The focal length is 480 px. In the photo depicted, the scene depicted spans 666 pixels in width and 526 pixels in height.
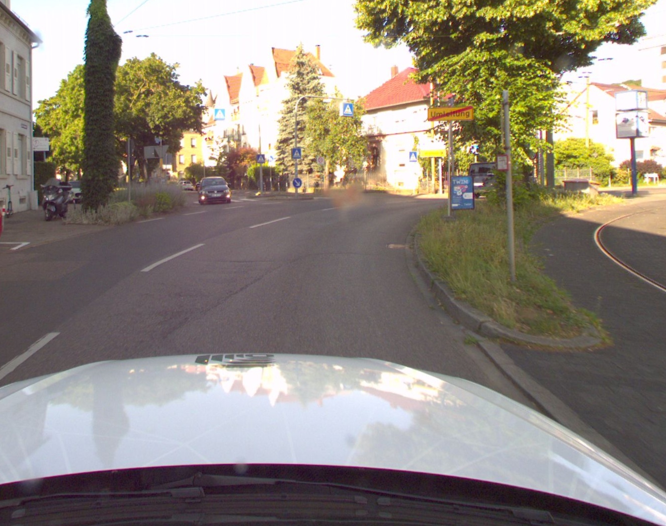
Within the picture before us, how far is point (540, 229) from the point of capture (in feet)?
45.6

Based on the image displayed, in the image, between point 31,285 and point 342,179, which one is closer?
point 31,285

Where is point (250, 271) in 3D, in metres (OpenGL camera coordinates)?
(-1.27, -0.13, -7.26)

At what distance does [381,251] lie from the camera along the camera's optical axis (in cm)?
932

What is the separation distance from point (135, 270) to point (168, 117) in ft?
102

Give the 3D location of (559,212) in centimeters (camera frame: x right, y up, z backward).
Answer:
(742, 184, -1838)

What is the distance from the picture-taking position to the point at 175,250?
8.77 m

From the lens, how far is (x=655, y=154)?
66186mm

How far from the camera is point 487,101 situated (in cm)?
1511

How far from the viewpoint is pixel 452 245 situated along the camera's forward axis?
8.04 meters

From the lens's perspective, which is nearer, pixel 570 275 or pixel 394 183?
pixel 570 275

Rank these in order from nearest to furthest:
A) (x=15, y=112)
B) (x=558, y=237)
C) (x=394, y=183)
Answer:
(x=558, y=237) < (x=15, y=112) < (x=394, y=183)

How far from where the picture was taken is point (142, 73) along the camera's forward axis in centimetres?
3302

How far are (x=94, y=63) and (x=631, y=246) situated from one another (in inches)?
589

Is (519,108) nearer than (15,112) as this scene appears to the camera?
Yes

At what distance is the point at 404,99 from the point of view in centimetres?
4079

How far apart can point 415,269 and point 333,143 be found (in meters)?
32.2

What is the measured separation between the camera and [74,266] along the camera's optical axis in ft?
23.7

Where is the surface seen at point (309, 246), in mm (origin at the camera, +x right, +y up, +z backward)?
(-524, 326, -9648)

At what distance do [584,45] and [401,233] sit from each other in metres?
13.2

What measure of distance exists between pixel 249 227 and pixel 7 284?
6.95 metres

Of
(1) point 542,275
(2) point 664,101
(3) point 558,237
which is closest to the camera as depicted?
(1) point 542,275

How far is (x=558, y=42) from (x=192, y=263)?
17.0 m
